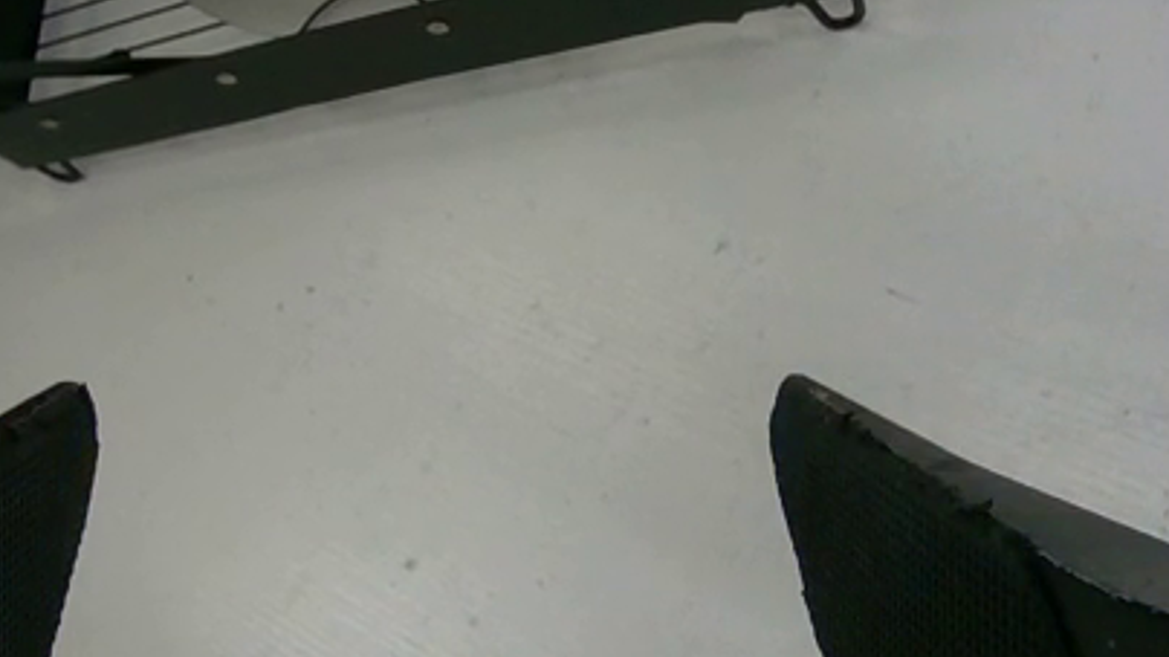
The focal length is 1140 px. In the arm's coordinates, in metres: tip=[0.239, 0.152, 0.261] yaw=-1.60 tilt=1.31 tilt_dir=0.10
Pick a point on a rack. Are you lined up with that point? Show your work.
Rack: at (366, 50)
Spot straight below the gripper: (786, 577)
Offset right in the image: about -0.128 m
Offset up in the image: about 0.196 m
Image right, in the arm's axes = (cos(yaw), sin(yaw)) = (cos(-1.60), sin(-1.60)) = (-0.029, -1.000)
Image up, in the arm's axes = (-sin(yaw), cos(yaw)) = (1.000, -0.029)
Move = offset right * image right + offset up * image up = -0.128 * (-0.029, -1.000) + 0.196 * (1.000, -0.029) = (0.200, 0.122) m
Target = tip + move = (0.239, 0.152) + (0.200, 0.122) = (0.439, 0.274) m
Distance to move = sqrt(0.200^2 + 0.122^2) = 0.234 m
Lined up (within 0.02 m)? 0.234 >= 0.02, so no
